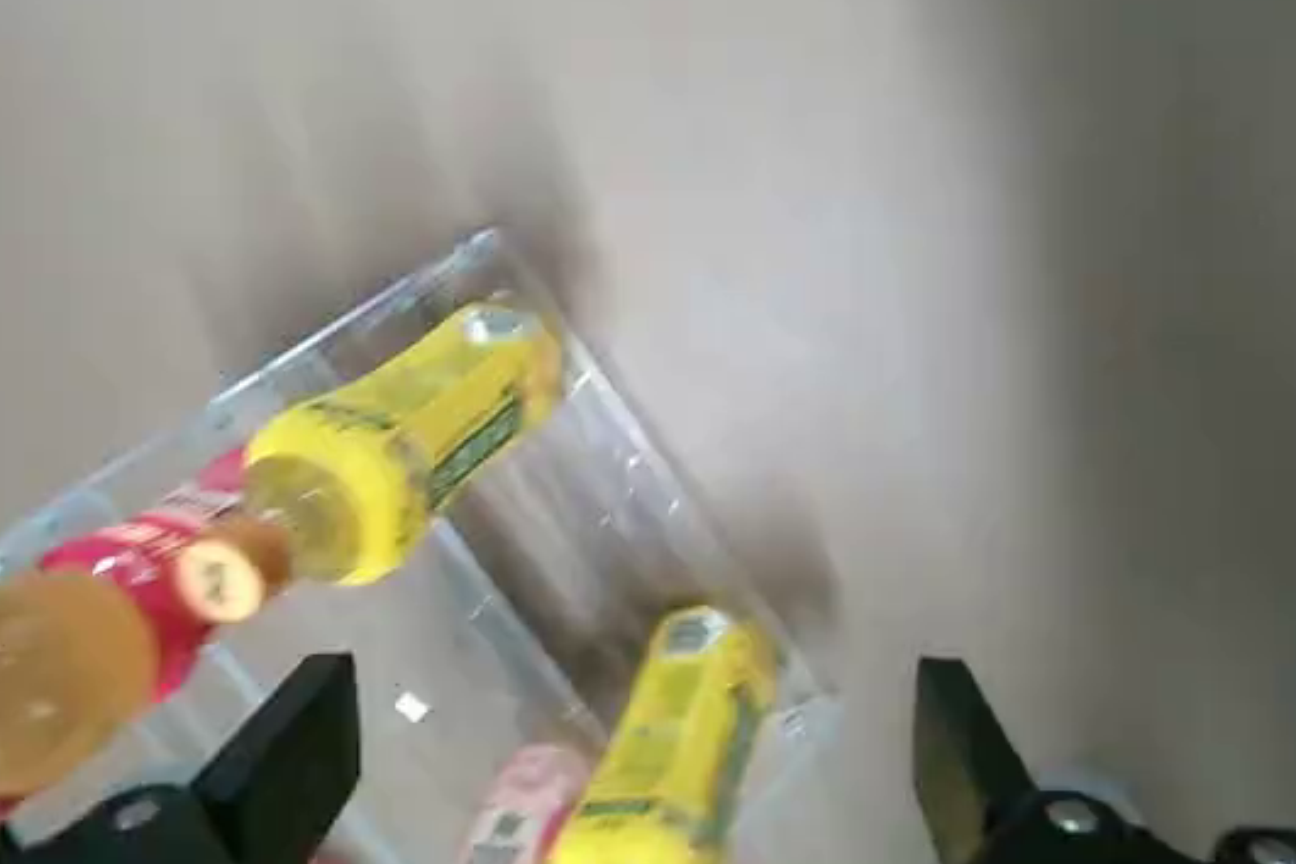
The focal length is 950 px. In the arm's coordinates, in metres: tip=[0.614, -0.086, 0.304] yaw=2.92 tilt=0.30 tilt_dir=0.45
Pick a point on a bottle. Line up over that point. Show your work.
Bottle: at (23, 679)
Where the gripper would land: (840, 277)
Offset right in the image ≈ -0.218 m
Offset up in the image ≈ -0.082 m
Image right, in the arm's axes = (cos(yaw), sin(yaw)) = (cos(2.92), sin(2.92)) = (-0.976, 0.220)
Image up, in the arm's axes = (-sin(yaw), cos(yaw)) = (-0.220, -0.976)
Move = offset right × image right + offset up × image up = -0.218 × (-0.976, 0.220) + (-0.082) × (-0.220, -0.976) = (0.231, 0.032) m
Target = tip + move = (0.614, -0.086) + (0.231, 0.032) = (0.845, -0.054) m
Distance to move = √(0.231² + 0.032²) = 0.233 m
Lined up before the move (within 0.02 m)? 0.233 ≥ 0.02, so no
